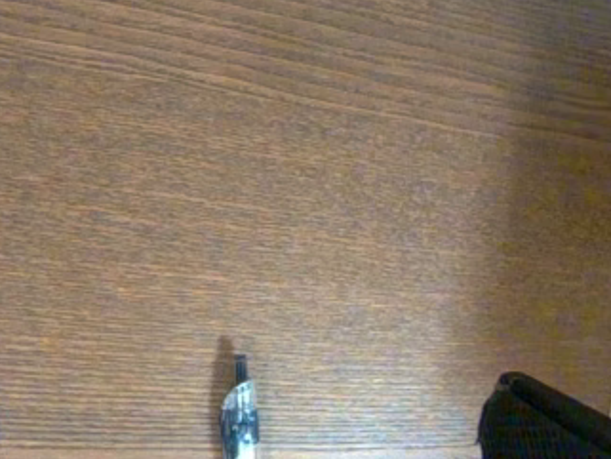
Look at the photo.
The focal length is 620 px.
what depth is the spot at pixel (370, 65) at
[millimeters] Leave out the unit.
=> 269
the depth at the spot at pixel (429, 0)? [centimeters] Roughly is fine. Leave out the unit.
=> 28
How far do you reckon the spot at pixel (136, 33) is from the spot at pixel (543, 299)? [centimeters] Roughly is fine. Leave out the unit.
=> 21
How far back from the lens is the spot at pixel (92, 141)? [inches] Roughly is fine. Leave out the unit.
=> 9
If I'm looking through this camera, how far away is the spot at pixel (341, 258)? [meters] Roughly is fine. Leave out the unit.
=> 0.26
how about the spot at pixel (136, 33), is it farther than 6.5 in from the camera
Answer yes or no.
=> Yes
